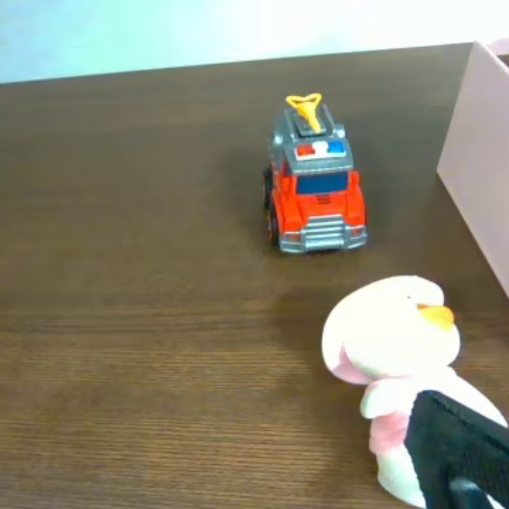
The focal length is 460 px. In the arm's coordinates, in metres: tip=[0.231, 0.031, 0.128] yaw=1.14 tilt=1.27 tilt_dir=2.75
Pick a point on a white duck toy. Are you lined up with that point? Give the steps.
White duck toy: at (389, 332)
Where the gripper would land if lowered straight down: below the image
Offset right in the image ≈ 0.080 m
Offset up in the image ≈ 0.085 m
Image right, in the arm's axes = (cos(yaw), sin(yaw)) = (cos(1.14), sin(1.14)) = (0.418, 0.909)
Image up, in the arm's axes = (-sin(yaw), cos(yaw)) = (-0.909, 0.418)
Move = offset right · image right + offset up · image up = 0.080 · (0.418, 0.909) + 0.085 · (-0.909, 0.418) = (-0.044, 0.108) m
Target = tip + move = (0.231, 0.031) + (-0.044, 0.108) = (0.187, 0.139) m
Length of the move = √((-0.044)² + 0.108²) = 0.117 m
Lined up (within 0.02 m)? 0.117 ≥ 0.02, so no
